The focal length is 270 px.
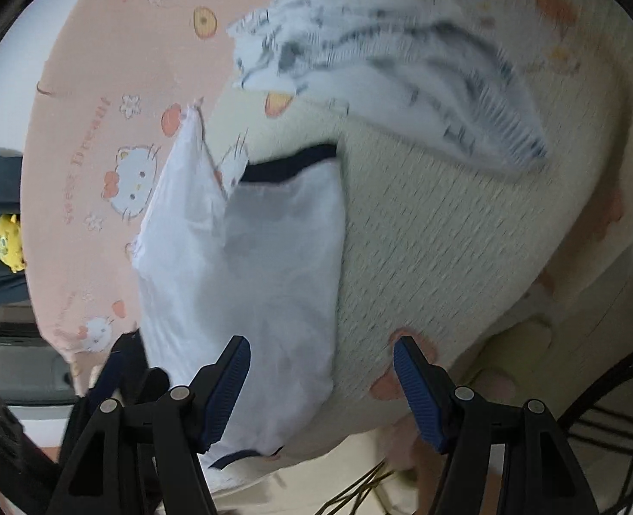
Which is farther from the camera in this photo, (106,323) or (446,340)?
(106,323)

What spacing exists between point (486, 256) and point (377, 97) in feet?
0.395

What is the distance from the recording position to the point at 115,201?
497mm

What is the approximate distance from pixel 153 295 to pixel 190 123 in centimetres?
31.6

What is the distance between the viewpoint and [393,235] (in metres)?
0.142

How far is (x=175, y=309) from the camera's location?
34.5cm

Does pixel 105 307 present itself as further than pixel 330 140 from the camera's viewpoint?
Yes

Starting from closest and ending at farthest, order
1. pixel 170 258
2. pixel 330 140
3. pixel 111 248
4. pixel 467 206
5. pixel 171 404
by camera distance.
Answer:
1. pixel 171 404
2. pixel 467 206
3. pixel 330 140
4. pixel 170 258
5. pixel 111 248

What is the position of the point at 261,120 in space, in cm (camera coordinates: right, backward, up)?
(-5.5, -23.4, 13.5)

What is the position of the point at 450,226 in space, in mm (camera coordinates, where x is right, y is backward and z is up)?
(68, -122, 16)

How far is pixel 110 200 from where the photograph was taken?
49.1cm

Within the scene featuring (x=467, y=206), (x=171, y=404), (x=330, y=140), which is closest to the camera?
(x=171, y=404)

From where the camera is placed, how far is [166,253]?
0.391 metres

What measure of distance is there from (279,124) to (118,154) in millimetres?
486

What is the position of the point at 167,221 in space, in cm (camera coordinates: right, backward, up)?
(-25.3, -39.6, 6.3)

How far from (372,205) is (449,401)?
114 millimetres

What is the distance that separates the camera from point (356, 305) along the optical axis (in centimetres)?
15.4

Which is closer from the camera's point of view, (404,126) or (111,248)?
(404,126)

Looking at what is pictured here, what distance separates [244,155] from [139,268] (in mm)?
454

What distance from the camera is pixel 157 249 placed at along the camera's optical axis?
428mm

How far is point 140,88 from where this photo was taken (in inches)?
14.83

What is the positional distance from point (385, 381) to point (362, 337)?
32 mm

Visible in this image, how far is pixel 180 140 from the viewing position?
0.392 meters
